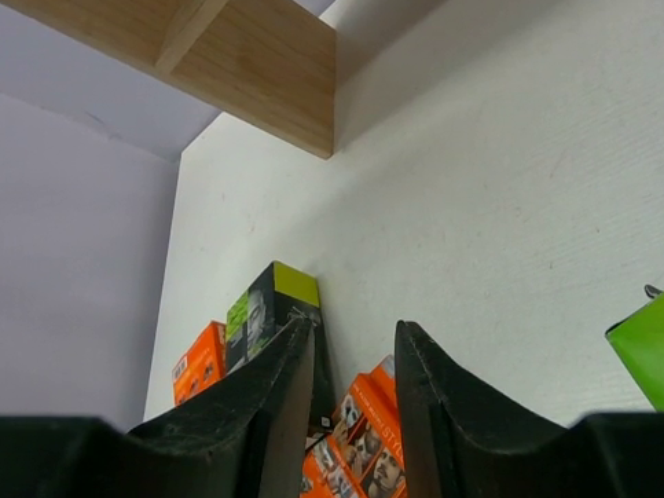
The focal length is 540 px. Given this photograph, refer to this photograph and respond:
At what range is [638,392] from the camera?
29.7 cm

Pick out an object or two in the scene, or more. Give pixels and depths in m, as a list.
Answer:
- desk [536,175]: 0.396 m
- orange packs [358,464]: 0.418 m

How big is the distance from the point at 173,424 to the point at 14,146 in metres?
0.978

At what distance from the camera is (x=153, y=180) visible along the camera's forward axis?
1045 mm

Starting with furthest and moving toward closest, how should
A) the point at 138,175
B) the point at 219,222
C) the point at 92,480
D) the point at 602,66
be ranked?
the point at 138,175
the point at 219,222
the point at 602,66
the point at 92,480

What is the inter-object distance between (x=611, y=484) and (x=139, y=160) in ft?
3.590

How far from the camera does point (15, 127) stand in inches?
35.84

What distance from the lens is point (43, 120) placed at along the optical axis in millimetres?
946

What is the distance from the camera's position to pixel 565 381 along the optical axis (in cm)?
33.3

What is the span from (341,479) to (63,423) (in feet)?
1.412

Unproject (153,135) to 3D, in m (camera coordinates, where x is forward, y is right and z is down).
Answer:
(1.019, -0.331, -0.210)

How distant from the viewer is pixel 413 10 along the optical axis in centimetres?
58.3

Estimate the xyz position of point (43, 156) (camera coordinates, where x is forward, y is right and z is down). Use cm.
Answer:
(92.4, -48.4, -15.6)

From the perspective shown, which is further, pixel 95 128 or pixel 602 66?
pixel 95 128

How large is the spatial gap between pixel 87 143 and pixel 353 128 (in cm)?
59.7

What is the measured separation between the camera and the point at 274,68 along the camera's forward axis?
0.610 m

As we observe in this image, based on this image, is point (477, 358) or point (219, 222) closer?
point (477, 358)

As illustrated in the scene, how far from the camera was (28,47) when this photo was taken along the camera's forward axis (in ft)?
2.710
